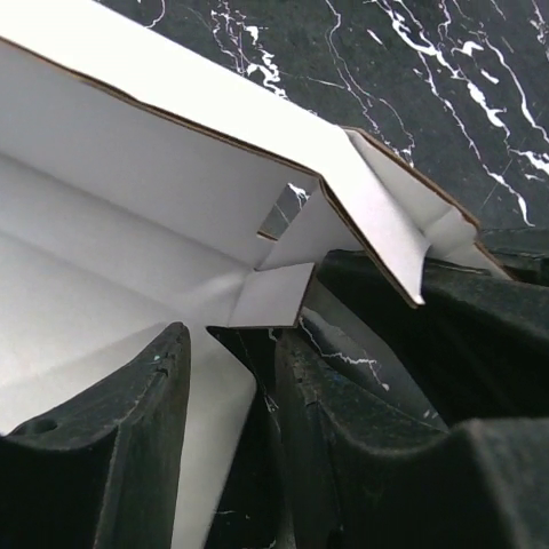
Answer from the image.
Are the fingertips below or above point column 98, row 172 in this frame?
below
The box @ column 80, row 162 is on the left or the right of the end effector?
left
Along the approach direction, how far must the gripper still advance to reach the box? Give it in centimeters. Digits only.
4.0
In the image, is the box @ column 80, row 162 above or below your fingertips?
above
